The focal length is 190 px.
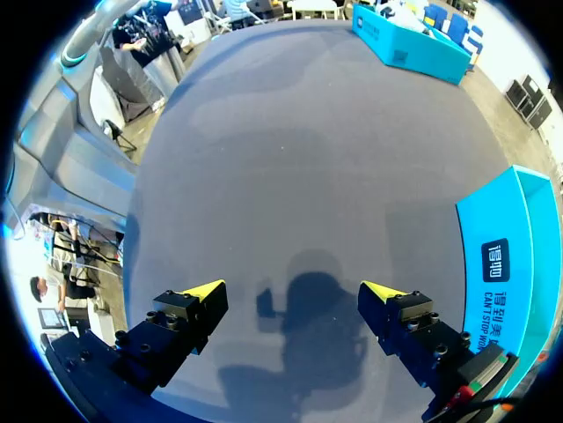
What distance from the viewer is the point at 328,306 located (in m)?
0.21

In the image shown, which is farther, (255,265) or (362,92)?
(362,92)

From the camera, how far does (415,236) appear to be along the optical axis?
0.22 m

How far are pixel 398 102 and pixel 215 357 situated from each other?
56.9cm

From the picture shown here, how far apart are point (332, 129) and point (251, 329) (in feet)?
1.08

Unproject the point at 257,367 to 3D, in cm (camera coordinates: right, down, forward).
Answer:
(-5.1, 21.1, 19.4)

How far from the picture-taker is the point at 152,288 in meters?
0.24

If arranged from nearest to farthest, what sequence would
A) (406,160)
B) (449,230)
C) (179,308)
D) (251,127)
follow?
(179,308)
(449,230)
(406,160)
(251,127)

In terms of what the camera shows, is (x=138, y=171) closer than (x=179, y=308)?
No

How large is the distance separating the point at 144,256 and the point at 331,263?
0.33m

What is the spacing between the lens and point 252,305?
0.22 metres

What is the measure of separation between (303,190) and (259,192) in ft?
0.21

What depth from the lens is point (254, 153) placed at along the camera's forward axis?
11.08 inches

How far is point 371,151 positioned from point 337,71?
0.25m

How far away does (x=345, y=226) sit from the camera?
23.5 cm

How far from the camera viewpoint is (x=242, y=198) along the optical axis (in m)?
0.26

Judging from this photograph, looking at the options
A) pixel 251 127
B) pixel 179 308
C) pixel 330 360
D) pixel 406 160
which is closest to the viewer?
pixel 179 308

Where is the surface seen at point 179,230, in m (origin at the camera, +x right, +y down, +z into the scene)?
(-0.188, 0.022, 0.261)

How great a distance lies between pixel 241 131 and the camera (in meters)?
0.30

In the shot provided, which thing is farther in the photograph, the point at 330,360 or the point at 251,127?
the point at 251,127

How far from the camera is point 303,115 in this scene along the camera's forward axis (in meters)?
0.29

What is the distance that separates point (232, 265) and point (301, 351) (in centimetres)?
15.0

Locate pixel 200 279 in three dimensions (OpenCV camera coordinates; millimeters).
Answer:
(-138, 92, 236)
